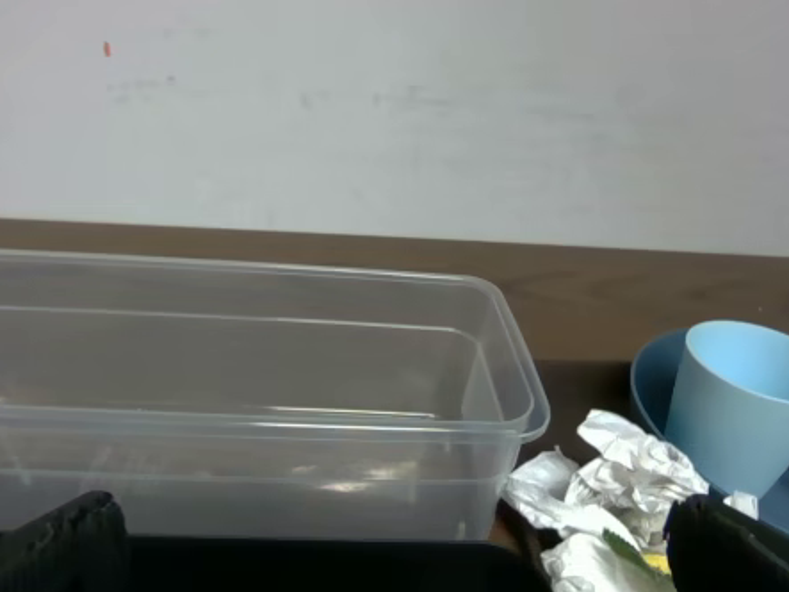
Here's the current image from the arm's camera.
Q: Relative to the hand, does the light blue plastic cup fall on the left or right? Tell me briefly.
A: From what I can see, right.
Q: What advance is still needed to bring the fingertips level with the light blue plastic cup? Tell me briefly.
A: Close to 16.4 cm.
